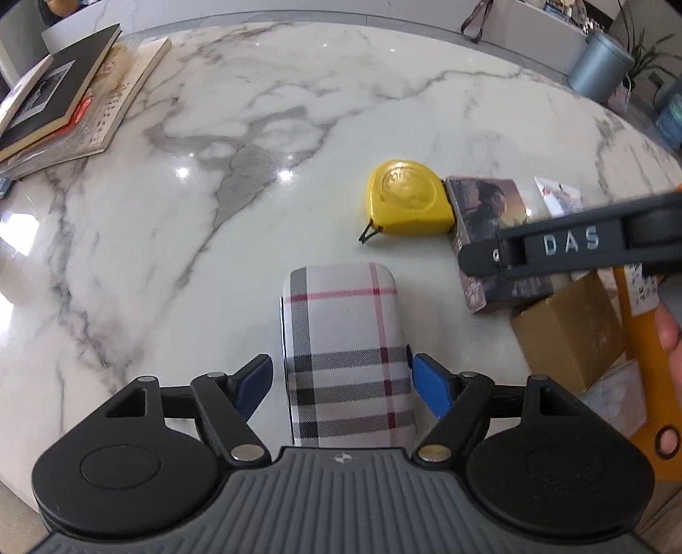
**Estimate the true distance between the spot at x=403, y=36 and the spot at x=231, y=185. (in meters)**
Approximately 0.309 meters.

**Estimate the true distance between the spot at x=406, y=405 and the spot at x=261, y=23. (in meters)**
Approximately 0.458 meters.

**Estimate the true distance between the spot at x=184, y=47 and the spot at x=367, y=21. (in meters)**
Approximately 1.215 meters.

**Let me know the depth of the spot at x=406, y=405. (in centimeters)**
Depth: 13.5 centimeters.

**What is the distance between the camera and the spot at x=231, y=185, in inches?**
It's 8.1 inches away.

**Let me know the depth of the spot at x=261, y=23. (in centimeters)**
30.6 centimeters or so.

